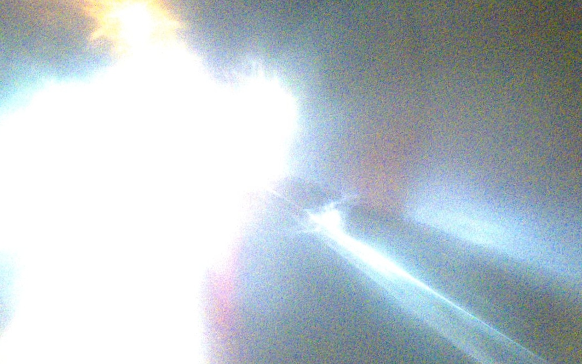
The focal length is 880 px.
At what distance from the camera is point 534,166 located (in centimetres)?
1044

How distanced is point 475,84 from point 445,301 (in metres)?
4.85

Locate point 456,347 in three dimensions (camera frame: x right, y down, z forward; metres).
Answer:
(1.25, 1.19, 6.88)

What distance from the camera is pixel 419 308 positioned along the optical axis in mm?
8476

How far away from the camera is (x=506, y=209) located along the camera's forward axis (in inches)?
428

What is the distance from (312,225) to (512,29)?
6.52 metres

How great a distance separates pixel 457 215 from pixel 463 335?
5865 mm

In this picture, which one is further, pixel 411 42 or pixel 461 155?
pixel 411 42

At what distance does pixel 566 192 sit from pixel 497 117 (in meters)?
2.51

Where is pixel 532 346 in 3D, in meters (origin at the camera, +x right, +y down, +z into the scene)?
(1.74, 1.13, 6.62)

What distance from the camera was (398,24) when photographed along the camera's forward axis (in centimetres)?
1656

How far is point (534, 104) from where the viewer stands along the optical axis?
33.8 ft

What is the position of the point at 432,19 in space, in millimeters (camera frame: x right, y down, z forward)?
(2250, -2467, 14222)

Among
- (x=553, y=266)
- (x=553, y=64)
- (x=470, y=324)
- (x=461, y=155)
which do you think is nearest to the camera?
(x=470, y=324)

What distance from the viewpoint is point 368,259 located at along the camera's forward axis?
11567 mm

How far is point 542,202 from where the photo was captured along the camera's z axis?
1011 centimetres

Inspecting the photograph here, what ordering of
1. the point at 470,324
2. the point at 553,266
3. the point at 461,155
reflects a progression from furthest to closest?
the point at 461,155 → the point at 553,266 → the point at 470,324

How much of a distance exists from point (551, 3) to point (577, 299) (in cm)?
323

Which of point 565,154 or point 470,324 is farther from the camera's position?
point 565,154

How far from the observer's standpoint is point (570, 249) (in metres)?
9.06

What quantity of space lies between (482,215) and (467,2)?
115 inches

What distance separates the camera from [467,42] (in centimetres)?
1280

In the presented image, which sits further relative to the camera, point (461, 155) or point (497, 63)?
point (461, 155)
